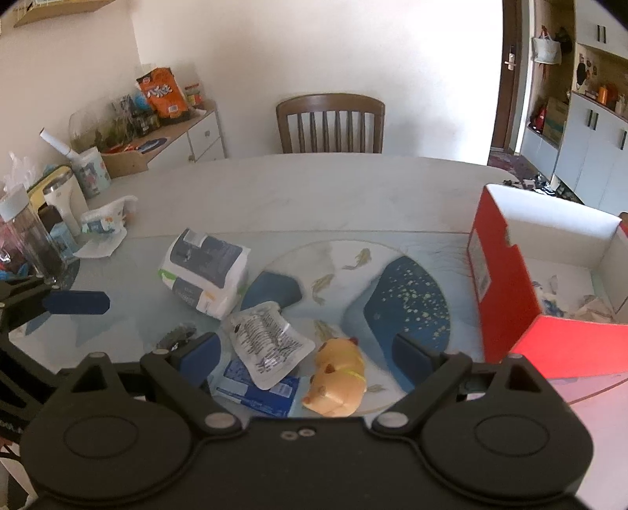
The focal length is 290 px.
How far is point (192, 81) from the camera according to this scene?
41.08 inches

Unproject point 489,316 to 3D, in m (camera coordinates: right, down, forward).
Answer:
(0.195, 0.052, 0.268)

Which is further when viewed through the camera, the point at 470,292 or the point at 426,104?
the point at 426,104

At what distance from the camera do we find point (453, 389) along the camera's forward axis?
7.0 cm

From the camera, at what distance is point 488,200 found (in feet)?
0.975

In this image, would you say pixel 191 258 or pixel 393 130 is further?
pixel 393 130

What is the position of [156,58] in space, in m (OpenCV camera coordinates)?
(-0.689, -0.957, 0.943)

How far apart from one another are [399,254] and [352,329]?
0.138m

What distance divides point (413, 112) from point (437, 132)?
0.478ft

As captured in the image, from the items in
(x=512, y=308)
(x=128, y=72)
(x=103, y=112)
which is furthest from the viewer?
(x=128, y=72)

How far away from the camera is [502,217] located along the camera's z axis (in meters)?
0.255

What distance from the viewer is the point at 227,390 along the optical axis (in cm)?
24.9

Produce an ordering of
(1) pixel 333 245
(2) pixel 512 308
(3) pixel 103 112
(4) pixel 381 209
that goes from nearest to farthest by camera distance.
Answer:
(2) pixel 512 308 → (1) pixel 333 245 → (4) pixel 381 209 → (3) pixel 103 112

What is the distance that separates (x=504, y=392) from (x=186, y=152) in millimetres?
1097

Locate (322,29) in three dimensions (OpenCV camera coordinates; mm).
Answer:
(58, -946, 870)

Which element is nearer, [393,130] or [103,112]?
[103,112]

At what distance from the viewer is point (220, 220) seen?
47.7cm

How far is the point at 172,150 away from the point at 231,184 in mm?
455

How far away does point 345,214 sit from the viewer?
45.8 centimetres

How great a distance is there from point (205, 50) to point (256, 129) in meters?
0.457

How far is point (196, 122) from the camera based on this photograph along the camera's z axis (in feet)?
3.207

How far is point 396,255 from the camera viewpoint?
0.383 metres

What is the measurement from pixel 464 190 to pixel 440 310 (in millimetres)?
313
